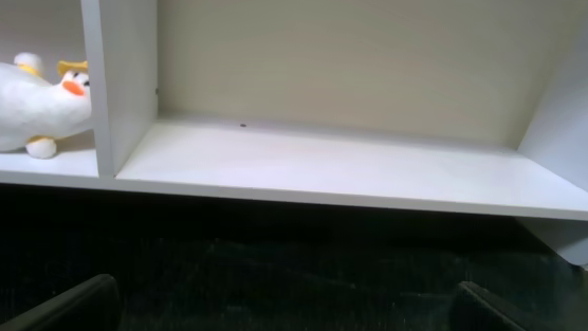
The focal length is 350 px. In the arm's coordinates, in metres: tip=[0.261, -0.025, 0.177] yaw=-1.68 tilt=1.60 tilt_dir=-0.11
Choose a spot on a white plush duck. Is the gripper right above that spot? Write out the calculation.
White plush duck: at (16, 105)
Going straight down, the gripper lands: below the image
Error right in the image ~ -0.230 m
Error up in the image ~ 0.208 m
Image right, in the arm's axes = (cos(yaw), sin(yaw)) = (cos(-1.68), sin(-1.68)) = (-0.109, -0.994)
Image up, in the arm's axes = (-sin(yaw), cos(yaw)) = (0.994, -0.109)
Move = error right * image right + error up * image up = -0.230 * (-0.109, -0.994) + 0.208 * (0.994, -0.109) = (0.232, 0.206) m
Goal = tip + move = (0.261, -0.025) + (0.232, 0.206) = (0.493, 0.181) m
Distance to move = sqrt(0.232**2 + 0.206**2) = 0.310 m
Lined up (within 0.02 m)? 0.310 >= 0.02, so no
